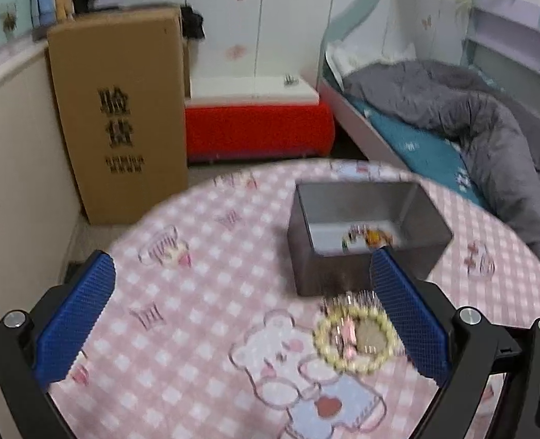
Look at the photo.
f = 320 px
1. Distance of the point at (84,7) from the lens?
38.8 in
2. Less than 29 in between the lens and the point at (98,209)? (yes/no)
no
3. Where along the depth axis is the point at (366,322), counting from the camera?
10.4 in
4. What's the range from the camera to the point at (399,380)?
9.0 in
